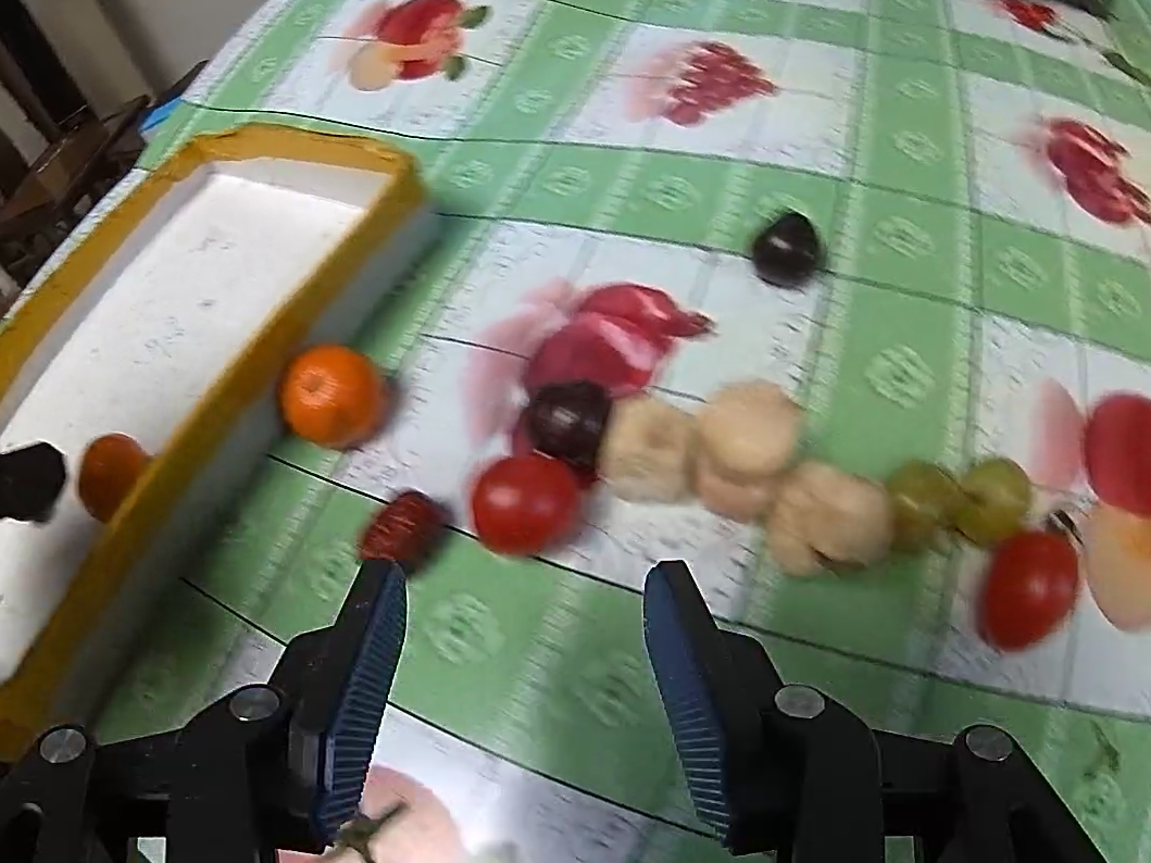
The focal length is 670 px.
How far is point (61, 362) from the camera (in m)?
0.307
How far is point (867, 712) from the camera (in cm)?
14.8
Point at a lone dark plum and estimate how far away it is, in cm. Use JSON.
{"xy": [788, 249], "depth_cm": 21.9}
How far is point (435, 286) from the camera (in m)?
0.273
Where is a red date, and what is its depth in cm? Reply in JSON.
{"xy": [408, 526], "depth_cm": 19.4}
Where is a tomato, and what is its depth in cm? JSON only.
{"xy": [525, 504], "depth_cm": 18.1}
